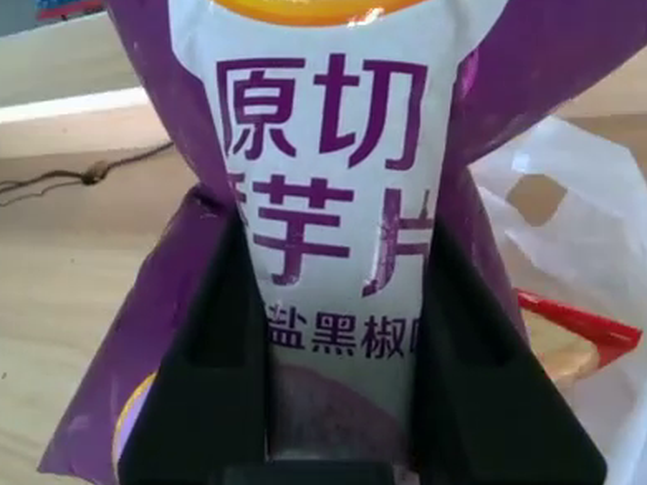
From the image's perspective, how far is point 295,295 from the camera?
8.2 centimetres

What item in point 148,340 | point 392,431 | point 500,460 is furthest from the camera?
point 148,340

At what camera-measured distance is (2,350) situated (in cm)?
56.3

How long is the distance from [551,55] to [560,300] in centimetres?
27.5

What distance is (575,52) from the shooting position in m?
0.093

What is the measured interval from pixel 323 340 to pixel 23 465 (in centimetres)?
49.2

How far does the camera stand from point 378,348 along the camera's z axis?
0.084 meters

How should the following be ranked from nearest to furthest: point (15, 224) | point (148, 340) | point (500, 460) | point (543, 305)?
point (500, 460) < point (148, 340) < point (543, 305) < point (15, 224)

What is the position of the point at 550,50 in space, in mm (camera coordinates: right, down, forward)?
(37, -31, 90)

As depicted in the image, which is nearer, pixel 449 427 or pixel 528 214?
pixel 449 427

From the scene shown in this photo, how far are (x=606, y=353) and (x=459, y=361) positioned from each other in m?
0.253

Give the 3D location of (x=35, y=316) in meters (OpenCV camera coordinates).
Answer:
(-0.315, 0.082, 0.578)

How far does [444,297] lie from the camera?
3.61 inches

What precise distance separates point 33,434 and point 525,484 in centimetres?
52.3

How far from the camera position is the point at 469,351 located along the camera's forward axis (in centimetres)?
8.3

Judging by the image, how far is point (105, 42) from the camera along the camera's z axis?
56.0 cm

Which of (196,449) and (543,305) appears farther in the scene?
(543,305)

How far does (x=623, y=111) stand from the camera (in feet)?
1.502

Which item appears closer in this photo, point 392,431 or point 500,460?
point 500,460

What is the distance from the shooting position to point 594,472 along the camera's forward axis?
0.066 meters

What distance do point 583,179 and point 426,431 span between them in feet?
0.876

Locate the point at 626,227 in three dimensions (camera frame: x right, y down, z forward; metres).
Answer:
(0.161, -0.008, 0.299)
